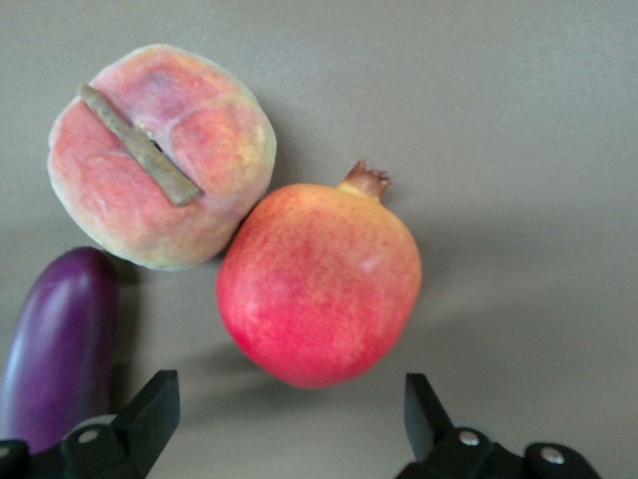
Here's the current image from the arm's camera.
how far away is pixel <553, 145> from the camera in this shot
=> 7.1 inches
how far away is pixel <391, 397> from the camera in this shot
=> 7.6 inches
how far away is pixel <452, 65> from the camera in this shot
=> 6.9 inches
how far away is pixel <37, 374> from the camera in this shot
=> 6.0 inches
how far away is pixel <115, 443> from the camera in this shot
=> 4.1 inches
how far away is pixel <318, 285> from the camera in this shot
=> 5.1 inches
